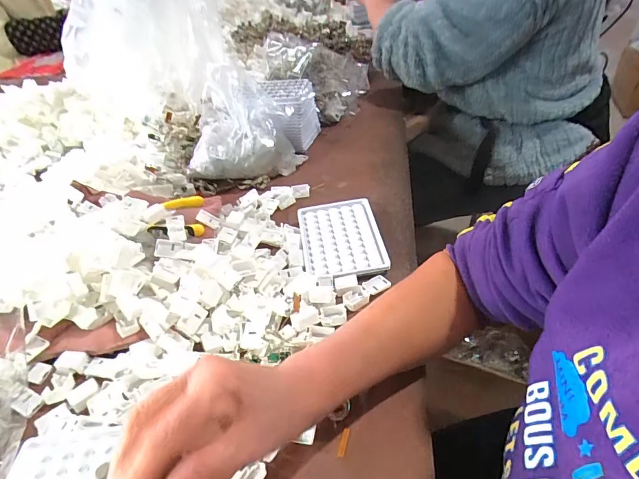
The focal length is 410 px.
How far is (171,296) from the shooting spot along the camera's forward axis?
42.3cm

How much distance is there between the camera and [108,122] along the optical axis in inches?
31.25

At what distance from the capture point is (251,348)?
386 millimetres

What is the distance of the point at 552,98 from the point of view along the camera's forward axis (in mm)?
817

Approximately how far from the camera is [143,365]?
1.276 ft

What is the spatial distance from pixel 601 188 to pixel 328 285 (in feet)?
0.882

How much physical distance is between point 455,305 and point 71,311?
0.359m

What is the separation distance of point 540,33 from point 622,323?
0.717m

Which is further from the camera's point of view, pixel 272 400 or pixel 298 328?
pixel 298 328

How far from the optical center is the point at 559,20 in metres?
0.720

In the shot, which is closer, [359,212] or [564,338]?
[564,338]

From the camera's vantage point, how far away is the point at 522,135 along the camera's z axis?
33.32 inches

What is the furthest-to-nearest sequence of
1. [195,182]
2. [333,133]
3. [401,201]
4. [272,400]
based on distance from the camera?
1. [333,133]
2. [195,182]
3. [401,201]
4. [272,400]

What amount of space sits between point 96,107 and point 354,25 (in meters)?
0.813

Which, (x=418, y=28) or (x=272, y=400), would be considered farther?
(x=418, y=28)

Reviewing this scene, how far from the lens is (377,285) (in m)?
0.444

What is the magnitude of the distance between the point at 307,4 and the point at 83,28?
0.751 meters

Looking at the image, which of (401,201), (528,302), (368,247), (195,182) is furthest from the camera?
(195,182)

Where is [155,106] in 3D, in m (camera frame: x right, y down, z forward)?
(-0.292, -0.239, 0.748)

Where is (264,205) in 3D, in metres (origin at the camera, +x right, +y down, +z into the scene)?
(-0.076, -0.048, 0.579)

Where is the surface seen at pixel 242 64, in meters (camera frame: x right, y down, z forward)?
(-0.177, -0.408, 0.960)

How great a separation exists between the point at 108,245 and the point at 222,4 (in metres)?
1.022

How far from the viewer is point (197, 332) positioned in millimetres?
416
